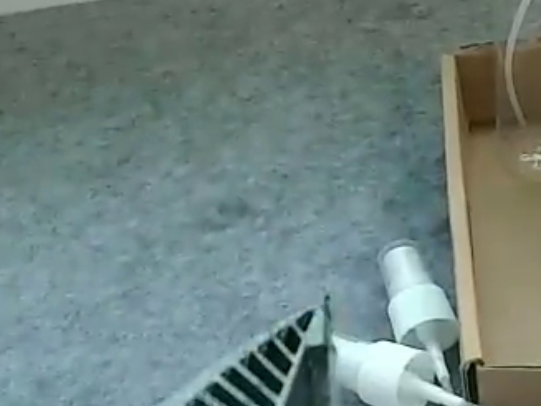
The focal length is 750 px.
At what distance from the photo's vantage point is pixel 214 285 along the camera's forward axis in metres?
0.31

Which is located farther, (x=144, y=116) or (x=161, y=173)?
(x=144, y=116)

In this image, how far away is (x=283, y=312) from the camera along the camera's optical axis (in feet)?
0.96

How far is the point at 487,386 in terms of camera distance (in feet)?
0.72

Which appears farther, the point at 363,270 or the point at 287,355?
the point at 363,270

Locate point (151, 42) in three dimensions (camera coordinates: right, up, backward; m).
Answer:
(-0.068, 0.093, -0.443)

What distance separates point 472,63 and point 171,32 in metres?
0.20

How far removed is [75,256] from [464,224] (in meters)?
0.18

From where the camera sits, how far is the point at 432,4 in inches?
16.13

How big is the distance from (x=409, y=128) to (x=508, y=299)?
0.351 feet

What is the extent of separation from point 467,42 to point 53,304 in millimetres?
236

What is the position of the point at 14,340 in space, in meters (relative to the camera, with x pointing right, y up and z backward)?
(-0.104, -0.056, -0.317)

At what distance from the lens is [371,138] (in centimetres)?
34.8

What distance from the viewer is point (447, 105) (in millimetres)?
290

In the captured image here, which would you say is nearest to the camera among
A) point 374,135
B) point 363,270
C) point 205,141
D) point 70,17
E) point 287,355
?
point 287,355

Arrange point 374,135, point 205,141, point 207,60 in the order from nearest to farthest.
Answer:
point 374,135 → point 205,141 → point 207,60

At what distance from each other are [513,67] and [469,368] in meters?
0.12

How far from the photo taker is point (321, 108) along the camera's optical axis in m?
0.37

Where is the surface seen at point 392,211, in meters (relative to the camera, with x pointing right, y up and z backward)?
(0.052, -0.003, -0.314)

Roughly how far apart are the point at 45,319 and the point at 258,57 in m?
0.18

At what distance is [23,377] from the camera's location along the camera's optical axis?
0.996ft

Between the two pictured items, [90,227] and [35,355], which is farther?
[90,227]

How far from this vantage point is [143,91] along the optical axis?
0.41m
